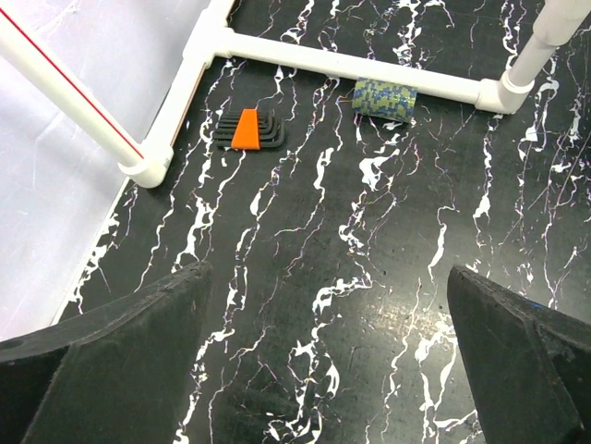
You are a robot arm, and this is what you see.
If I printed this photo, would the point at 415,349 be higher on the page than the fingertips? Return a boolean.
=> false
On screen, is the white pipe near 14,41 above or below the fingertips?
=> above
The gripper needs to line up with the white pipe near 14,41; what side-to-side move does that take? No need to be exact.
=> left: 19 centimetres
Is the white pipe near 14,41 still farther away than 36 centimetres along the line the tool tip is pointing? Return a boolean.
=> false
